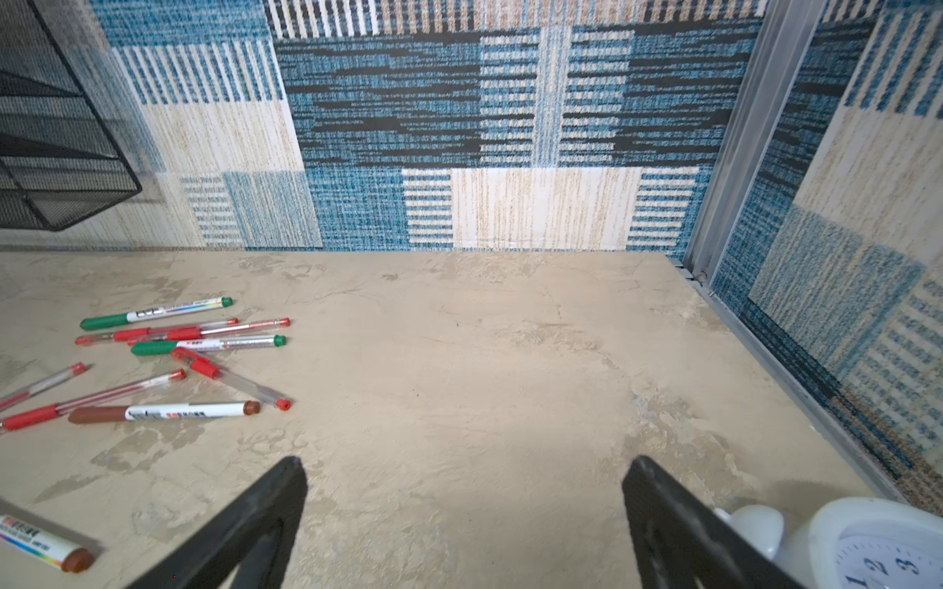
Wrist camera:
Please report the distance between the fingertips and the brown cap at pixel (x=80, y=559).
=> Approx. 250 mm
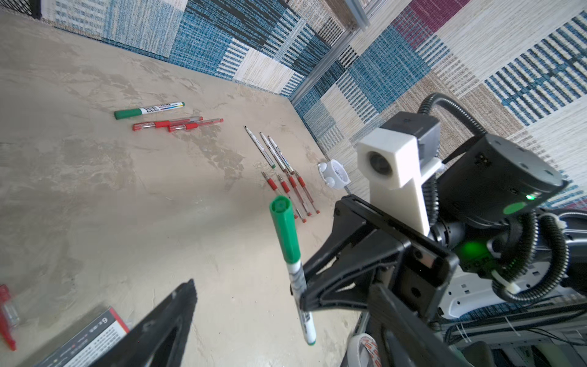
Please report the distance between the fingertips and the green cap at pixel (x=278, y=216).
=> Approx. 34 mm
